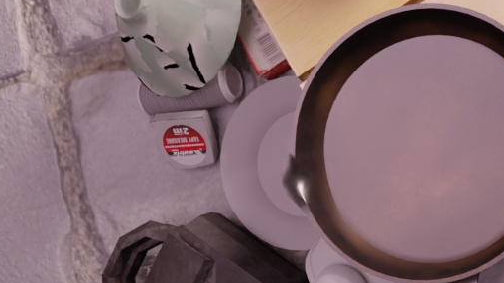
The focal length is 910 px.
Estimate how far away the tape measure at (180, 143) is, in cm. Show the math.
Edge pixels: (157, 137), (216, 137)
Actual span ≈ 6.2 cm
Span in the image = 216 - 157 = 59 px
Depth = focal length · actual span / span in the image = 910 · 6.2 / 59 = 95.6 cm
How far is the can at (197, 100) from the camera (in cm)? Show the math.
Edge pixels: (141, 106), (243, 78)
Actual span ≈ 10.9 cm
Span in the image = √((243 - 141)² + (106 - 78)²) = 106 px
Depth = focal length · actual span / span in the image = 910 · 10.9 / 106 = 93.6 cm
